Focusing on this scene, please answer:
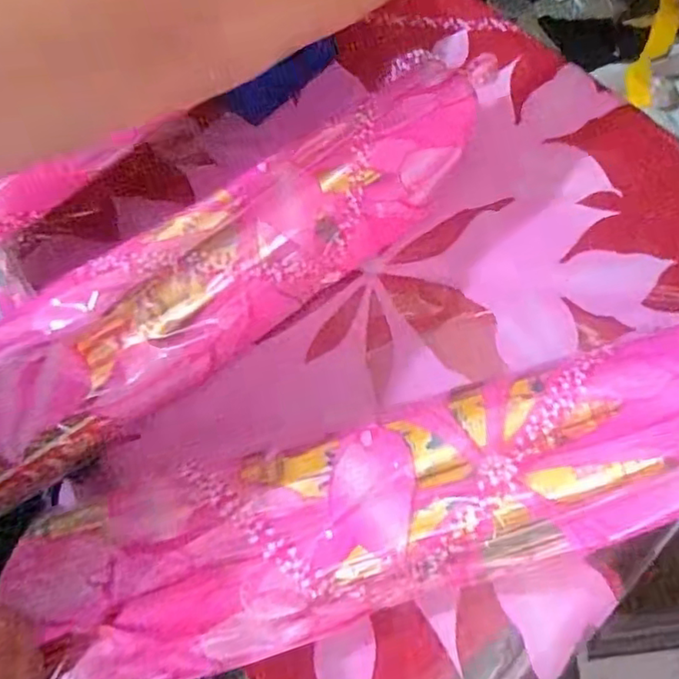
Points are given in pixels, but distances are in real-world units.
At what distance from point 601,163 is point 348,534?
317 mm

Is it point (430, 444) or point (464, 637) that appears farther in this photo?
point (464, 637)

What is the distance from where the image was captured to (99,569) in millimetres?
310

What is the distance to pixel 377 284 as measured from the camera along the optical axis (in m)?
0.405

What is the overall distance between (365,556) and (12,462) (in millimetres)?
195

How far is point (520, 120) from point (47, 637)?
0.424 metres

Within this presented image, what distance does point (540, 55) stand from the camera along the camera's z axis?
0.456m

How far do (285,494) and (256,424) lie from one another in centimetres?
8.2

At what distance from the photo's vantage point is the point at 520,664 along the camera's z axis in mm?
324

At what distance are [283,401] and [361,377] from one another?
4.9 centimetres

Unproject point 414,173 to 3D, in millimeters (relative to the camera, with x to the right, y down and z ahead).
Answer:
(49, -110, 377)

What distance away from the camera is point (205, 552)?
29.7 centimetres

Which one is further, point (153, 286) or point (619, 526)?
point (153, 286)

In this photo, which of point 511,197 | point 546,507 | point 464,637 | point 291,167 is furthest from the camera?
point 511,197

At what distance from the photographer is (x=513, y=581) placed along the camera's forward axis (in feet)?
1.080

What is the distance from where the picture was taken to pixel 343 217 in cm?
37.1

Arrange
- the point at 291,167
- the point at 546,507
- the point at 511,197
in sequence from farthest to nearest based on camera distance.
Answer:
the point at 511,197 → the point at 291,167 → the point at 546,507

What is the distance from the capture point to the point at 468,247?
16.00 inches

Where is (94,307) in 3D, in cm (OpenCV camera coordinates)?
(-13.5, -2.2, 35.3)

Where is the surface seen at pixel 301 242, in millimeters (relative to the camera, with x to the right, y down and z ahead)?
(-22, -62, 369)

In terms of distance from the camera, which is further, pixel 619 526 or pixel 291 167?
pixel 291 167

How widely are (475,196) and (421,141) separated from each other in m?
0.074

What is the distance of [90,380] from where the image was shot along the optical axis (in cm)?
34.8
